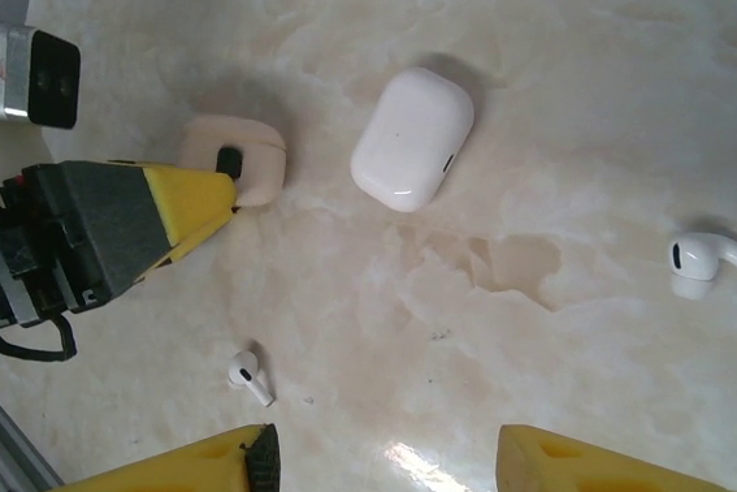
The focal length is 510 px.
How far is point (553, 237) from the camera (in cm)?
20.2
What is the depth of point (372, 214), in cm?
24.9
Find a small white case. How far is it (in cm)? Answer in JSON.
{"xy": [413, 137], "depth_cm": 21.7}
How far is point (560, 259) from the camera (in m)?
0.200
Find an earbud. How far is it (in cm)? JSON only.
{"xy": [697, 254], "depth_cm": 16.3}
